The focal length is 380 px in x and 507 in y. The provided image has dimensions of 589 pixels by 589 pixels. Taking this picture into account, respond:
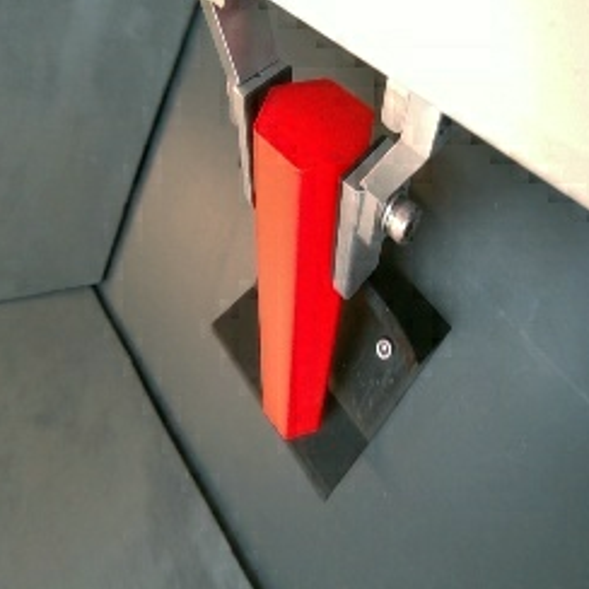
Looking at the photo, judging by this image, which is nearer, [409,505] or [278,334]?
[278,334]

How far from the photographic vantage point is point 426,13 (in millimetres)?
69

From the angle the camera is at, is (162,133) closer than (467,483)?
No

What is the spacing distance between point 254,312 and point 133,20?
0.203 meters

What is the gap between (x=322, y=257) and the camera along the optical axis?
13.8cm

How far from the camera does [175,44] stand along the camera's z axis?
1.015ft

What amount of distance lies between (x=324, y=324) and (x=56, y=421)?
0.316m

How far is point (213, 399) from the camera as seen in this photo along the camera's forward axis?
328 millimetres

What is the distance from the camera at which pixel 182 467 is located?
0.339 m

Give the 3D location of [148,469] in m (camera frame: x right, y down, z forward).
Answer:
(-0.133, 0.119, 0.338)

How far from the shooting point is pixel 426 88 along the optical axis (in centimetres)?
7.4

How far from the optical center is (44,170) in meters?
0.343

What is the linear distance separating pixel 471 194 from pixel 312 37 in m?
0.132

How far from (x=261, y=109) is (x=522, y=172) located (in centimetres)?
14.8

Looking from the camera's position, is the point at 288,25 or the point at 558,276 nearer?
the point at 558,276

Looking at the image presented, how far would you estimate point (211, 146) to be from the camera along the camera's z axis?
12.14 inches

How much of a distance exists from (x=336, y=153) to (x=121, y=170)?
29.6 cm

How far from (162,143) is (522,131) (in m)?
0.327

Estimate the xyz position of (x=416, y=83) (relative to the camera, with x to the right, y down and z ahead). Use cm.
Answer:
(2.4, -3.1, 7.5)

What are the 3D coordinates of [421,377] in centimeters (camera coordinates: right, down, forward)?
(7.8, 3.9, 23.3)

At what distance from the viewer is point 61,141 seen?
0.334m

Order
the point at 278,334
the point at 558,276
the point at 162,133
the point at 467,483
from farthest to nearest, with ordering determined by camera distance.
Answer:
the point at 162,133 → the point at 467,483 → the point at 558,276 → the point at 278,334

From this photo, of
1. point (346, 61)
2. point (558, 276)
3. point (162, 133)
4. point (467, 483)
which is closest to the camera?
point (558, 276)
